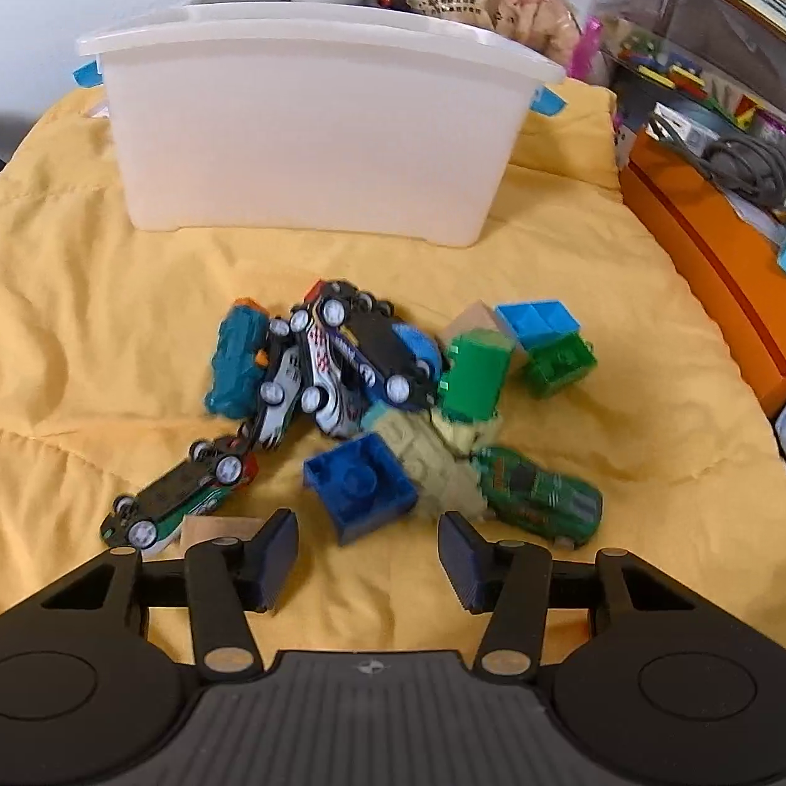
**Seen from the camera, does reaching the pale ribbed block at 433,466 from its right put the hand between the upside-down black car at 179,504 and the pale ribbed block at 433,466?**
no

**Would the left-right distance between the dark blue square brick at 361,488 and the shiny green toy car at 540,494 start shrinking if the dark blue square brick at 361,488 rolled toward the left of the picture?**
no

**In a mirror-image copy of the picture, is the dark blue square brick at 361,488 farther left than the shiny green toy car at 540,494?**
no

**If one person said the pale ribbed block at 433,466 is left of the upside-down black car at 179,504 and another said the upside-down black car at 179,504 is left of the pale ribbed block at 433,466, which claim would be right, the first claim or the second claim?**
the second claim

